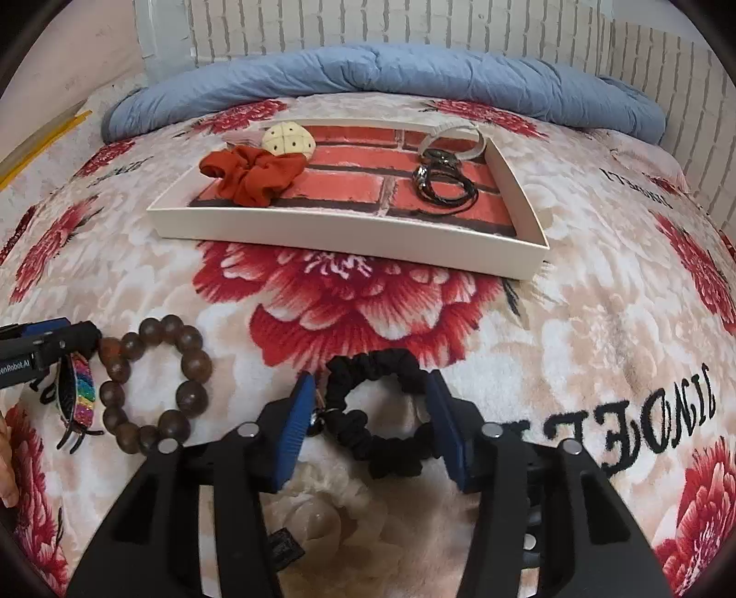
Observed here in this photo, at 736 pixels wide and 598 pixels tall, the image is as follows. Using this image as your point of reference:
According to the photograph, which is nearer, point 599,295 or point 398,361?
point 398,361

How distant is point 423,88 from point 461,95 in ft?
0.333

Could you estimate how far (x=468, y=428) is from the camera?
0.074m

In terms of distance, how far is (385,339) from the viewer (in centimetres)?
15.9

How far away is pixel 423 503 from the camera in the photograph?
0.101 metres

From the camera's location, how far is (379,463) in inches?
4.26

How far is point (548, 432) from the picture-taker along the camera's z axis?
11.9cm

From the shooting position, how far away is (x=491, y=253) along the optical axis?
172mm

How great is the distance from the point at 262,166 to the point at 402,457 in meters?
0.247

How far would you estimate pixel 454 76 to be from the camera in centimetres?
52.6

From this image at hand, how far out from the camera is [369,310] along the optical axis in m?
0.172

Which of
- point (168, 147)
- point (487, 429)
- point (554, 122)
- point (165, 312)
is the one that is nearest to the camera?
point (487, 429)

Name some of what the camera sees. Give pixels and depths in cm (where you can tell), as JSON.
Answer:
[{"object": "white brick wall", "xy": [414, 23]}, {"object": "white tray", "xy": [345, 234], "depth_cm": 18.3}, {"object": "cream fabric flower", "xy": [322, 506], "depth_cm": 9.7}, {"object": "wooden bead bracelet", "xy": [193, 363]}, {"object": "red scrunchie", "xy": [253, 175], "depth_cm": 20.6}, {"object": "rolled blue quilt", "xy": [368, 73], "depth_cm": 54.3}]

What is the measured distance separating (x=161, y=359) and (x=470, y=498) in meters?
0.194

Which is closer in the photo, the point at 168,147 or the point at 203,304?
the point at 203,304

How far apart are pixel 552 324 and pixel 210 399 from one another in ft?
0.718

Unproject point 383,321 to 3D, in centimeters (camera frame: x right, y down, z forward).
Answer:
(0.8, 1.2, 16.6)

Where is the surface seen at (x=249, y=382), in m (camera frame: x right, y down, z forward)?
(-0.064, 0.044, 0.139)
